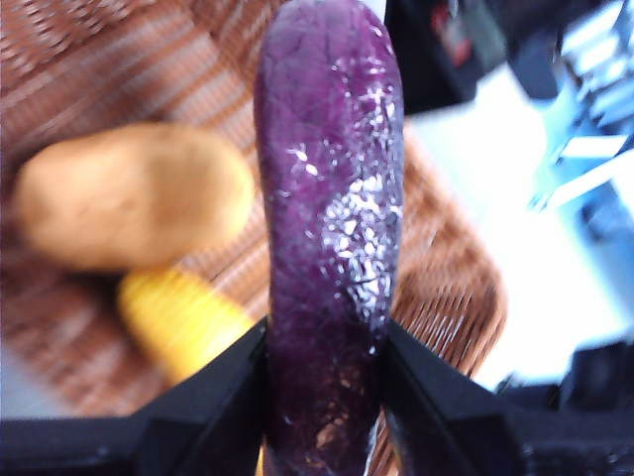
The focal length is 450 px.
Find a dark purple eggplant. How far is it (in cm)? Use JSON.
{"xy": [332, 188], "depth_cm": 8.4}
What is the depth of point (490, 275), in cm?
28.7
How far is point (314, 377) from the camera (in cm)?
9.3
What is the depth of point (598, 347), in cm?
38.5
